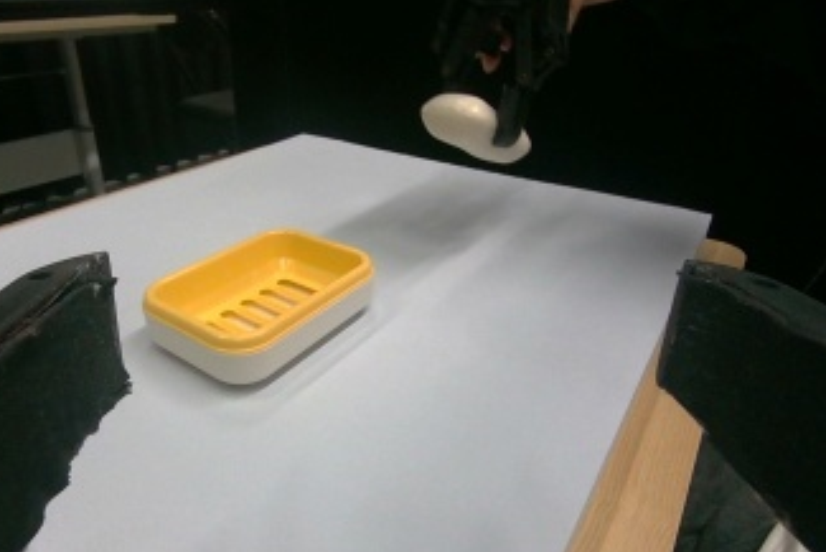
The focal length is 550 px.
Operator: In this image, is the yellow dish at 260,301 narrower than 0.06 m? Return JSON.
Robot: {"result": false}
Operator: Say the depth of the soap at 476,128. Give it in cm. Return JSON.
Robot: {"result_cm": 37.2}
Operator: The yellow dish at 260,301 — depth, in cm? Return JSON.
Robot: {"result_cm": 36.4}
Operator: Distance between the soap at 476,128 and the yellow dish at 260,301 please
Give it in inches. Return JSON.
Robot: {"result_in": 7.3}
